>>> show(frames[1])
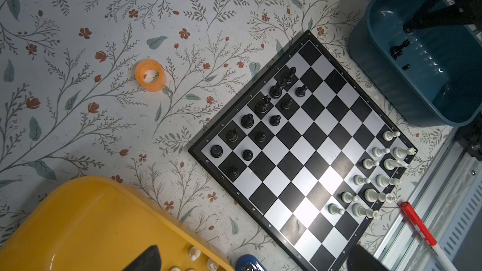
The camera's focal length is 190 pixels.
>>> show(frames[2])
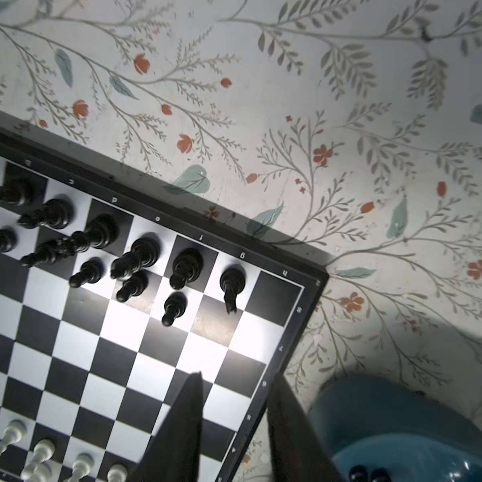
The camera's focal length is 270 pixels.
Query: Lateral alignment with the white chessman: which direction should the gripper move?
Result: left
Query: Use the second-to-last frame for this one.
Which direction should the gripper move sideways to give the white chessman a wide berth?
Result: left
